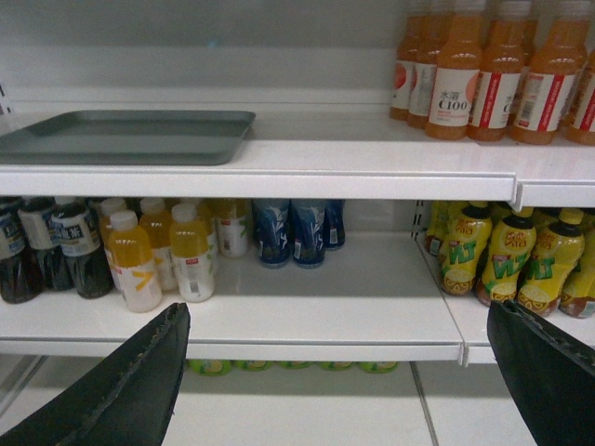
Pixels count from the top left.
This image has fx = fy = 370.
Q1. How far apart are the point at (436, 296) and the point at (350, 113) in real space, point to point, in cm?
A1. around 40.6 cm

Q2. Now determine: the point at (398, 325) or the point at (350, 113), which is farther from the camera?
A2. the point at (350, 113)

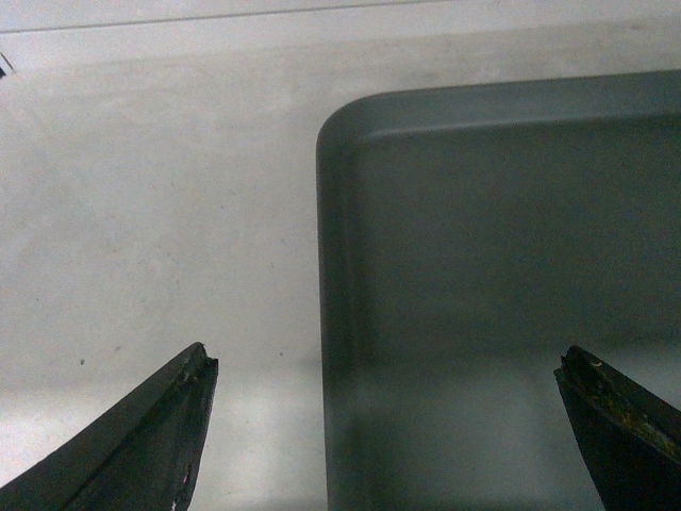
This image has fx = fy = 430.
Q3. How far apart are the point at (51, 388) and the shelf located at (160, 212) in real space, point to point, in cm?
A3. around 7.8 cm

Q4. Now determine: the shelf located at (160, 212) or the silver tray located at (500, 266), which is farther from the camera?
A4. the shelf

